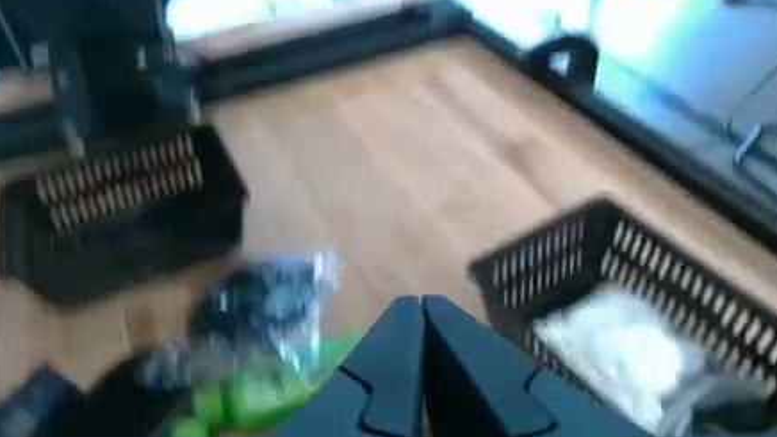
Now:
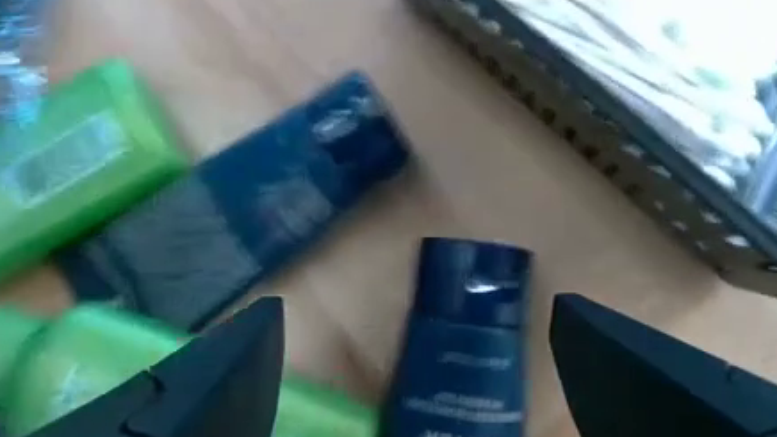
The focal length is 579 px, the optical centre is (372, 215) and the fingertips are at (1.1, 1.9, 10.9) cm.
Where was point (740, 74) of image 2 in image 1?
[649, 390]
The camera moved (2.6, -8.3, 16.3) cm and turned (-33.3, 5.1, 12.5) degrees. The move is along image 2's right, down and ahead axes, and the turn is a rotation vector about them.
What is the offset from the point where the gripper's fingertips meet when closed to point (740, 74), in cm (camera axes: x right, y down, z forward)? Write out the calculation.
In image 1: (649, 390)
Lens distortion: small
Without the rotation = (649, 390) rotated by (33.3, -5.1, -12.5) degrees = (587, -13)
Parallax in x = 587 - 740 = -153 px
Pixels from centre = 587 - 372 = 215 px
Depth = (focal length * move right - pixels from centre * move ahead) / parallax = (579 * 2.6 - 215 * 16.3) / (-153) = (1505.4 - 3504.5) / (-153) = -1999.1 / (-153) = 13.1 cm
Right of the camera = (x - centre x) * depth / focal length = (740 - 372) * 13.1 / 579 = 8.3 cm
Down from the camera = (y - centre y) * depth / focal length = (74 - 215) * 13.1 / 579 = -3.2 cm
Offset = (right, down, depth) - fingertips = (8.3, -3.2, 13.1) - (1.1, 1.9, 10.9) = (7.2, -5.1, 2.2) cm
Between the fingers? no
